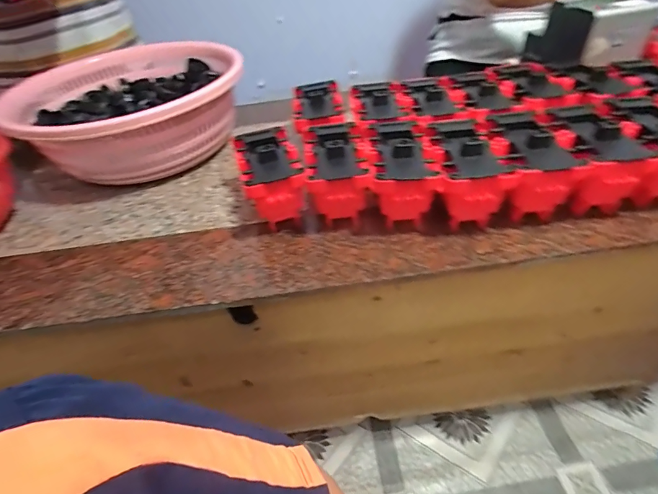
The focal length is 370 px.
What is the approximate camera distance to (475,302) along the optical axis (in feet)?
1.91

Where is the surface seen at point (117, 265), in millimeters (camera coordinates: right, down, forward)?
(-277, 25, 483)

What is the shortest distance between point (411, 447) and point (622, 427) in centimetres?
49.6

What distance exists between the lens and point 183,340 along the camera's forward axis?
0.58 m

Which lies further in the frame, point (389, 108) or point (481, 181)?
point (389, 108)

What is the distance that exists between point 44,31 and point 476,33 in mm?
1017

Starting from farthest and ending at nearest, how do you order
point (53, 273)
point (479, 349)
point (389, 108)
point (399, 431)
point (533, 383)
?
point (399, 431), point (533, 383), point (479, 349), point (389, 108), point (53, 273)

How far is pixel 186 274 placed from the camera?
45.9cm

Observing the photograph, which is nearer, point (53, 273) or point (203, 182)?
point (53, 273)

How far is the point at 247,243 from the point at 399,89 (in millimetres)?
368

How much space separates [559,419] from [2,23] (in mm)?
1454

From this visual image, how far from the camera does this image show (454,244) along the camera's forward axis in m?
0.46

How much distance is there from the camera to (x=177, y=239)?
1.682 ft

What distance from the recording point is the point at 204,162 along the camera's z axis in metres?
0.66

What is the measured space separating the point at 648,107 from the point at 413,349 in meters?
0.49

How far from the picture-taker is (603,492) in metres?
0.78

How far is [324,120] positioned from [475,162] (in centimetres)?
23.1

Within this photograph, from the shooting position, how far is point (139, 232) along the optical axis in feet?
1.75

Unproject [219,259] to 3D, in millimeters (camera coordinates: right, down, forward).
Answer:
(-141, 16, 475)

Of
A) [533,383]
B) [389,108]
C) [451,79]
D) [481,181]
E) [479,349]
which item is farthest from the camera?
[533,383]

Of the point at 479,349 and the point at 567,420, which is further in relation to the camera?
the point at 567,420

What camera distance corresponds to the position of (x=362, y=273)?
0.44 m

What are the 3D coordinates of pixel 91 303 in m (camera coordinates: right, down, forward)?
(-0.286, 0.068, 0.444)
